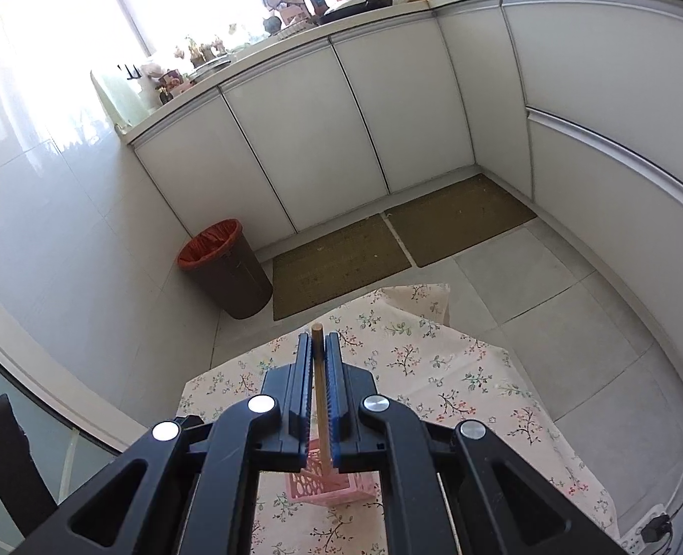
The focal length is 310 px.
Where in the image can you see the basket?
(325, 485)

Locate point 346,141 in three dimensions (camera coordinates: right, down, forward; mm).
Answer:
(23, -487, 1027)

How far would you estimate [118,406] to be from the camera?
52.2 cm

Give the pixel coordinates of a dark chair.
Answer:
[4,453]

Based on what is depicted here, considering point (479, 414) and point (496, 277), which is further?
point (496, 277)

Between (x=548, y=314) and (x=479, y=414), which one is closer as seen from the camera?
(x=479, y=414)

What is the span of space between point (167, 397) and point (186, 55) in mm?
1569

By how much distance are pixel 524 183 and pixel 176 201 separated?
1263 mm

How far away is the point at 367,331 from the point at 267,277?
2.626 ft

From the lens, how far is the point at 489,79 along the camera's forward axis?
0.730m

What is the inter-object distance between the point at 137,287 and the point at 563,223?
126.8cm

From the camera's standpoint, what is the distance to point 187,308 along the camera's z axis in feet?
3.176

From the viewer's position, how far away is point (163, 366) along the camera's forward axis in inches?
29.17

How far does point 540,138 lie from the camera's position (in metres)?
0.659

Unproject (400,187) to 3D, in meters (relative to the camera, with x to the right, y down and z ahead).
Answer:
(0.243, -0.360, 1.190)

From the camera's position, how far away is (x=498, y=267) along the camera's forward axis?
84.3cm

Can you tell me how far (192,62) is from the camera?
1139mm

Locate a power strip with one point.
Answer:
(643, 536)

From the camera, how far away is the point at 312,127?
38.31 inches

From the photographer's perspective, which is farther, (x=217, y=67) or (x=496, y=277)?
(x=217, y=67)
